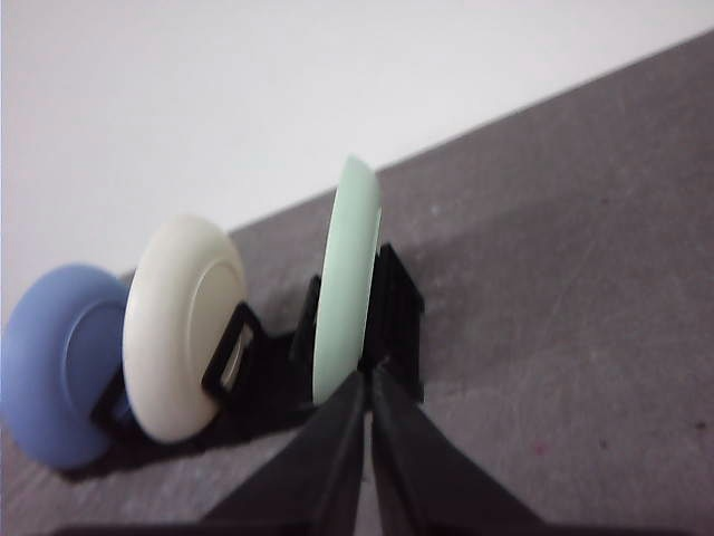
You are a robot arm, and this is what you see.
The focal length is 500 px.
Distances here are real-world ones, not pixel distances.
Estimate the distance that separates point (187, 345) and point (573, 515).
Answer: around 28.8 centimeters
From the camera's viewpoint, is point (633, 440) closer in than point (553, 360)?
Answer: yes
I'm trying to tell which is farther from the camera, point (577, 200) or point (187, 345).
Answer: point (577, 200)
Estimate the distance from the camera to point (573, 515).
Answer: around 28.0 centimeters
Given point (186, 497) and point (628, 112), return the one farther from the camera.
Answer: point (628, 112)
